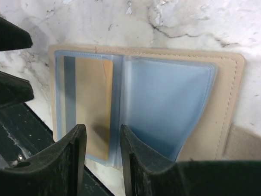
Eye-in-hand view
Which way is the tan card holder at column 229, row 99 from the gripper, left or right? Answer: Right.
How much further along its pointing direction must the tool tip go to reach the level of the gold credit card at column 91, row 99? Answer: 2.4 cm.
